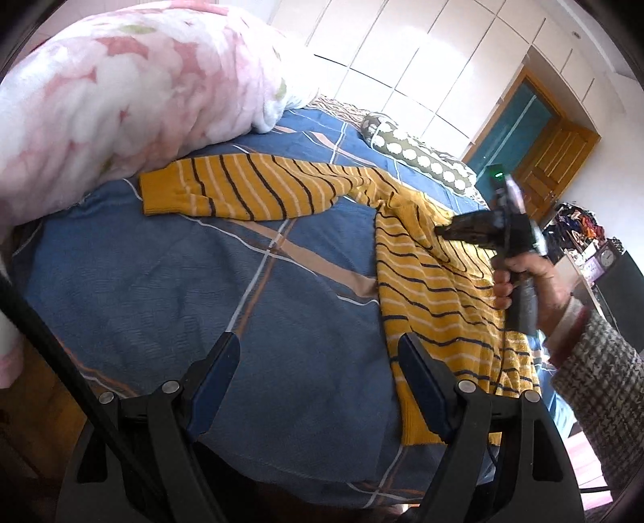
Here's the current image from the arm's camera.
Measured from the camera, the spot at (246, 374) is 15 centimetres away.
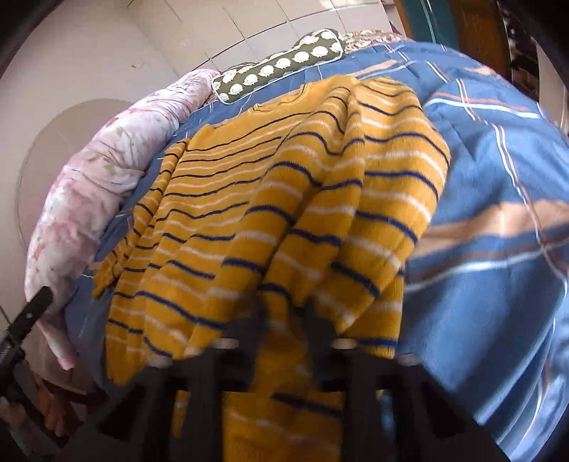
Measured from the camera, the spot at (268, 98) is 43 centimetres away.
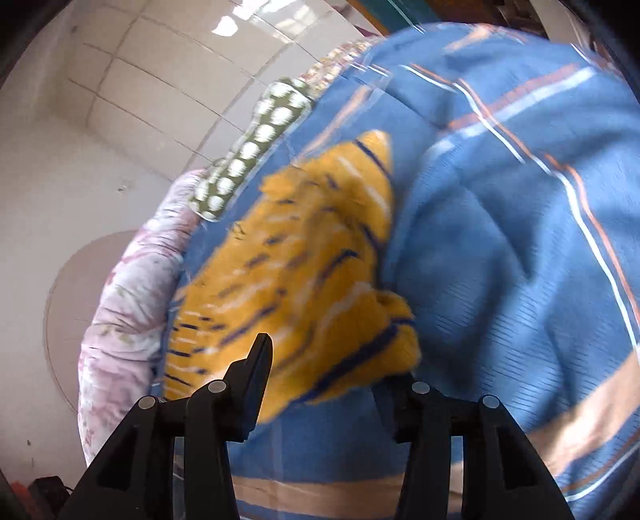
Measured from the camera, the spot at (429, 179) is 14 centimetres away.
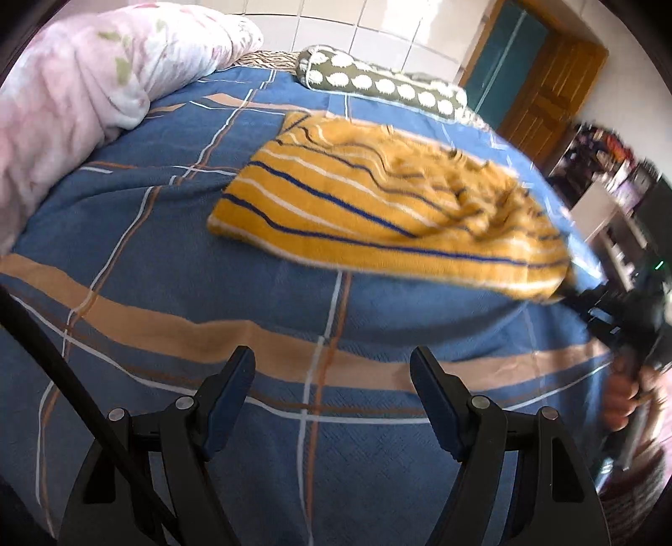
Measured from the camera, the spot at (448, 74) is 142 centimetres away.
